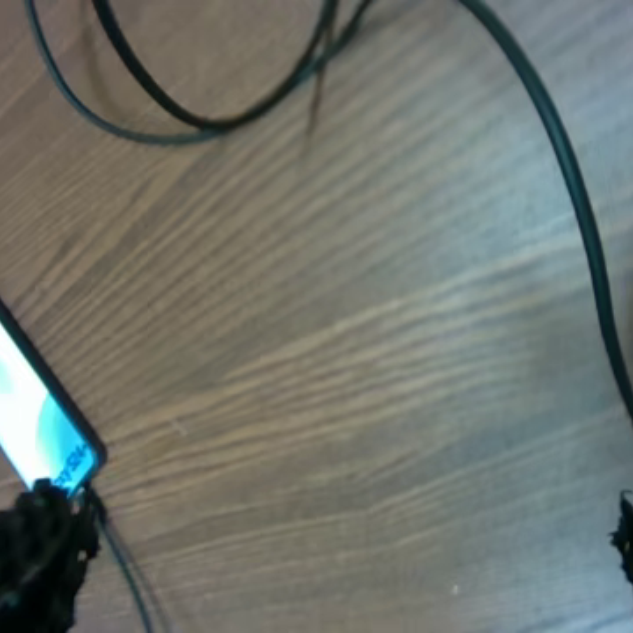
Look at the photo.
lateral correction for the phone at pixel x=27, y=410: left
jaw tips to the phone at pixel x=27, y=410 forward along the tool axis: 24cm
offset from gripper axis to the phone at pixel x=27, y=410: 23cm to the left, 14cm down
